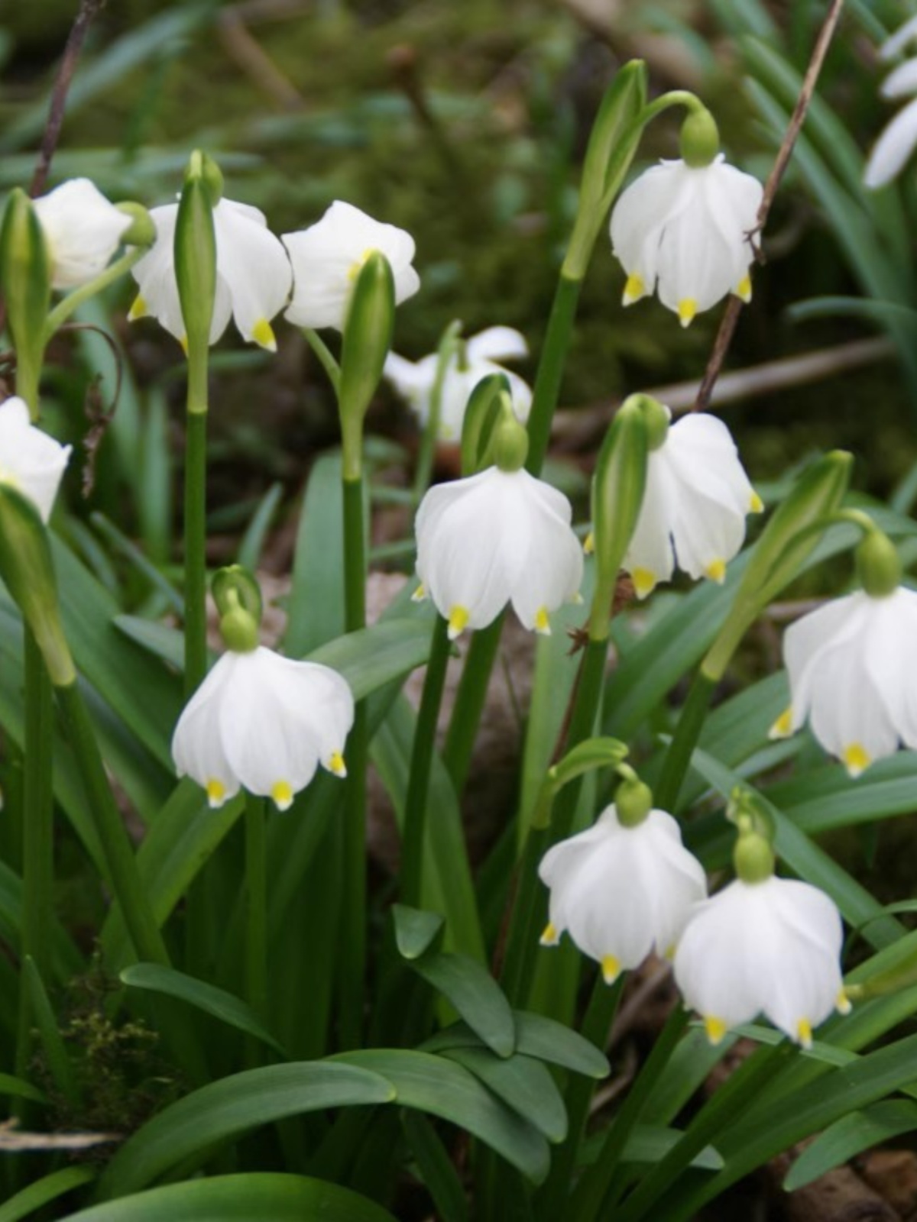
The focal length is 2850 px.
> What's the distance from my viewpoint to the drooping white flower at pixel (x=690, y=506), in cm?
The distance between the lens and the drooping white flower at pixel (x=690, y=506) is 39.2cm.
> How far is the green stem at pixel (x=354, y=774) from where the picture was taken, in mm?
Measured from the camera, the green stem at pixel (x=354, y=774) is 457mm away.
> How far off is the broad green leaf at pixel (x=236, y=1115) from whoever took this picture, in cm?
Along the camera's viewing axis, the broad green leaf at pixel (x=236, y=1115) is 41.1cm out.
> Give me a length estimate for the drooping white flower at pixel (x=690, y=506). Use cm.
In real life, the drooping white flower at pixel (x=690, y=506) is about 2.7cm long.
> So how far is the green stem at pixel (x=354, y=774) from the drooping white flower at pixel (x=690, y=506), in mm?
The actual distance between the green stem at pixel (x=354, y=774) and the drooping white flower at pixel (x=690, y=506) is close to 91mm.
